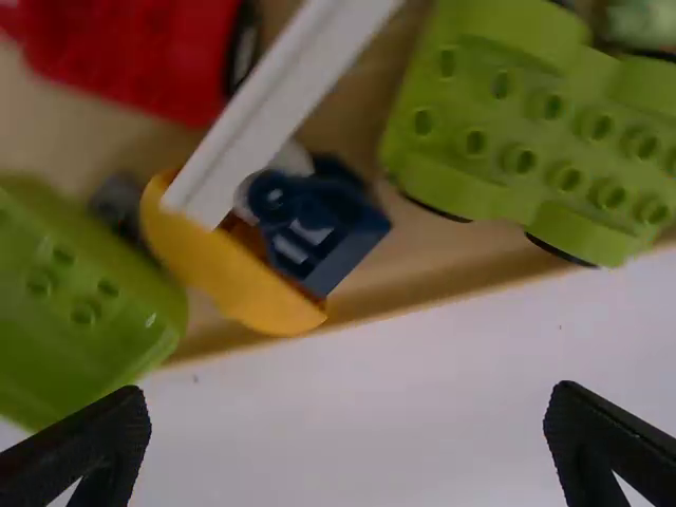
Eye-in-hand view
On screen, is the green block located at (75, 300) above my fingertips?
yes
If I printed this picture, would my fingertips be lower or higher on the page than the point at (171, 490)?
higher
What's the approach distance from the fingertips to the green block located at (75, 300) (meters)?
0.03 meters
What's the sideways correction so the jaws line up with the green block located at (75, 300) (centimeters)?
8 centimeters to the left
